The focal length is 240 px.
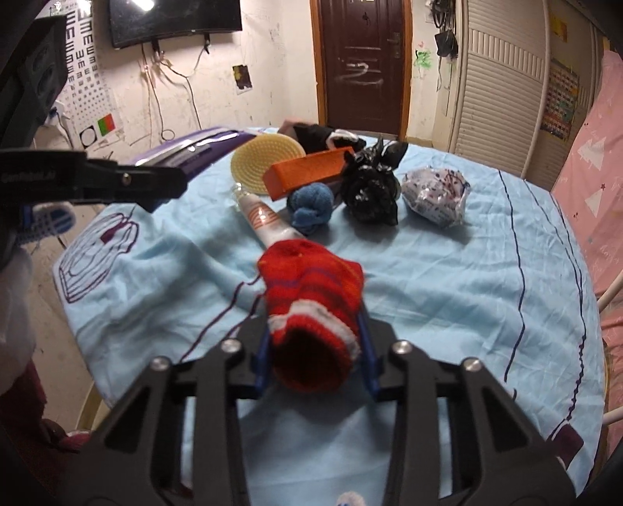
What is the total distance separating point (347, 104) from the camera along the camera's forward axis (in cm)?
208.6

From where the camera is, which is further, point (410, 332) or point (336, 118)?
point (336, 118)

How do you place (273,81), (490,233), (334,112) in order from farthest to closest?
(334,112), (273,81), (490,233)

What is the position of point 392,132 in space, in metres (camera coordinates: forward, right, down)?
(2.167, 0.781, -1.152)

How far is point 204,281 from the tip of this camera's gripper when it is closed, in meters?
0.08

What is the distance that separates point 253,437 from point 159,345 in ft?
0.25

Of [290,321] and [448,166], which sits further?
[448,166]

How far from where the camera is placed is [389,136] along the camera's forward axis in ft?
7.22

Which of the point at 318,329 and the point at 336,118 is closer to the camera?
the point at 318,329

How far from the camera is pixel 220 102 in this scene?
121.8 cm

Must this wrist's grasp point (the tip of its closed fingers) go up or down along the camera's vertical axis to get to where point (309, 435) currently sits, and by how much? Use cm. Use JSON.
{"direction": "down", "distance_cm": 4.8}

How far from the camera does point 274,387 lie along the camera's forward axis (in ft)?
0.32

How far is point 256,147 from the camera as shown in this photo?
0.22 metres

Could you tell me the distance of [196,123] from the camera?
1082mm

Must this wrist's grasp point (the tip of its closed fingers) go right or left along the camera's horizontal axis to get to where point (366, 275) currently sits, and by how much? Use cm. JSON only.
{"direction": "right", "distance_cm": 3.0}

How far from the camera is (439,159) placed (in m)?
0.26

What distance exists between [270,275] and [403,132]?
2449 millimetres

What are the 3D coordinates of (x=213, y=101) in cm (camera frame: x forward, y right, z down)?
(115.6, -61.0, -86.8)

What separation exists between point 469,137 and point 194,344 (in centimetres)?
195.3

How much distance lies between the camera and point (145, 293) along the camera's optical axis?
13.9cm

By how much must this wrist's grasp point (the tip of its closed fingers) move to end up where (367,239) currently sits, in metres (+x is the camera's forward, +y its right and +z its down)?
(0.041, 0.036, -0.040)

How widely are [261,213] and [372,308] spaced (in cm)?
10.7

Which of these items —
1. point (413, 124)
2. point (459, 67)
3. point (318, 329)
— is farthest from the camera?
point (413, 124)

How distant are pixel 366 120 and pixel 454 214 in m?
2.39

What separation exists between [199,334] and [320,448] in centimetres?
8.9

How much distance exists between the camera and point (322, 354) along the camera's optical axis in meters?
0.09

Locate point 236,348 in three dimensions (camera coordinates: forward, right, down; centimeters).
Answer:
(7.4, -2.7, 3.5)
